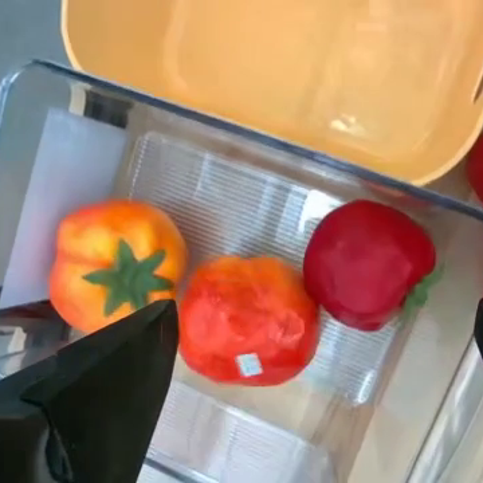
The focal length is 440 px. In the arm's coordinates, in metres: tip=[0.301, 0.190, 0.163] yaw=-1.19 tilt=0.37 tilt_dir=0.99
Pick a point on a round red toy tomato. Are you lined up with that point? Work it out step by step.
Round red toy tomato: pixel (370, 248)
Going straight down, the gripper lands at: (355, 277)
Offset right in the picture ~ 0.007 m
Offset up in the picture ~ 0.014 m
Picture right, in the arm's axes = (cos(yaw), sin(yaw)) = (cos(-1.19), sin(-1.19)) = (0.372, -0.928)
Picture up, in the arm's axes = (-sin(yaw), cos(yaw)) = (0.928, 0.372)
Move = offset right * picture right + offset up * picture up = 0.007 * (0.372, -0.928) + 0.014 * (0.928, 0.372) = (0.016, -0.001) m
Goal = tip + move = (0.301, 0.190) + (0.016, -0.001) = (0.317, 0.189) m
Distance to move = sqrt(0.016**2 + (-0.001)**2) = 0.016 m
Lined up (within 0.02 m)? 0.016 < 0.02, so yes
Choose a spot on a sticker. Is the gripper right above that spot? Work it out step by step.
Sticker: pixel (248, 362)
Going straight down, the gripper lands at: (355, 277)
Offset right in the picture ~ -0.054 m
Offset up in the picture ~ -0.046 m
Picture right, in the arm's axes = (cos(yaw), sin(yaw)) = (cos(-1.19), sin(-1.19)) = (0.372, -0.928)
Picture up, in the arm's axes = (-sin(yaw), cos(yaw)) = (0.928, 0.372)
Move = offset right * picture right + offset up * picture up = -0.054 * (0.372, -0.928) + (-0.046) * (0.928, 0.372) = (-0.063, 0.033) m
Goal = tip + move = (0.301, 0.190) + (-0.063, 0.033) = (0.238, 0.223) m
Distance to move = sqrt((-0.063)**2 + 0.033**2) = 0.071 m
Lined up (within 0.02 m)? 0.071 >= 0.02, so no
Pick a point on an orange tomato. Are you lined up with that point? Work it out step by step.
Orange tomato: pixel (120, 262)
Going straight down, the gripper lands at: (355, 277)
Offset right in the picture ~ -0.123 m
Offset up in the picture ~ 0.005 m
Picture right, in the arm's axes = (cos(yaw), sin(yaw)) = (cos(-1.19), sin(-1.19)) = (0.372, -0.928)
Picture up, in the arm's axes = (-sin(yaw), cos(yaw)) = (0.928, 0.372)
Move = offset right * picture right + offset up * picture up = -0.123 * (0.372, -0.928) + 0.005 * (0.928, 0.372) = (-0.041, 0.116) m
Goal = tip + move = (0.301, 0.190) + (-0.041, 0.116) = (0.260, 0.306) m
Distance to move = sqrt((-0.041)**2 + 0.116**2) = 0.123 m
Lined up (within 0.02 m)? 0.123 >= 0.02, so no
